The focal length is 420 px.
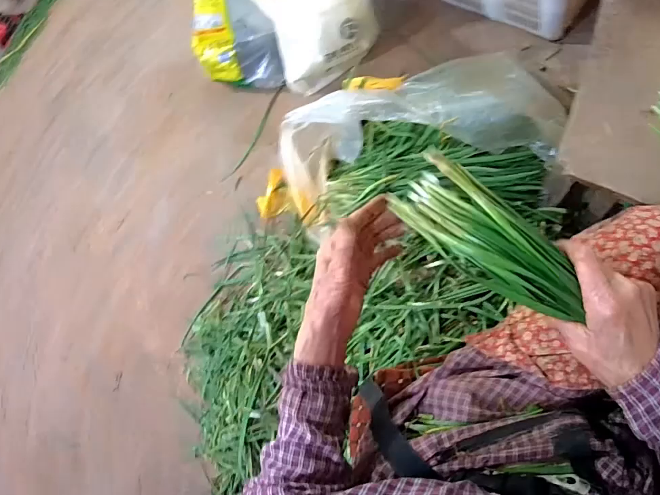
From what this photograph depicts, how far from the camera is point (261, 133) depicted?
112.4cm

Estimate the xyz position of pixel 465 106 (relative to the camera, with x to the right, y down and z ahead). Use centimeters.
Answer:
(21.1, -21.9, 60.2)

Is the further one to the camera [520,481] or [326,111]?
[326,111]

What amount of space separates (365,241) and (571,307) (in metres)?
0.228

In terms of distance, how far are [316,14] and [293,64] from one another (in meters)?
0.192

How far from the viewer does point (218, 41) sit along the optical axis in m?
1.056

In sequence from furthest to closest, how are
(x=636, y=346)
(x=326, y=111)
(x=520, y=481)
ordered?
1. (x=326, y=111)
2. (x=520, y=481)
3. (x=636, y=346)

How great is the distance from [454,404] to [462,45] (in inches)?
36.98

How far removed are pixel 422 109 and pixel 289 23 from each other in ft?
1.676

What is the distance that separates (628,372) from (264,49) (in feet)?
3.685

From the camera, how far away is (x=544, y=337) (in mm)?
383

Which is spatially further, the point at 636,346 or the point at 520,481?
the point at 520,481

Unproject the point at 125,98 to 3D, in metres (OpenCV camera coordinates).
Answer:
(-0.815, -0.543, 1.418)

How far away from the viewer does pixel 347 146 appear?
2.690ft

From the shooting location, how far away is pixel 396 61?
1058 mm

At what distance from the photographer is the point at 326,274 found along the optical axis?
0.401 meters

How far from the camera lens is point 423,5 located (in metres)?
1.052

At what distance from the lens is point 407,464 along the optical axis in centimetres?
38.4

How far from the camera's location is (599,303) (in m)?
0.246

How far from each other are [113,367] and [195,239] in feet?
1.531

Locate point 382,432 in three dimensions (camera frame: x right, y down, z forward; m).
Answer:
(0.052, 0.209, 0.434)

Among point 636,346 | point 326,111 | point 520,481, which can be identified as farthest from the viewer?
point 326,111
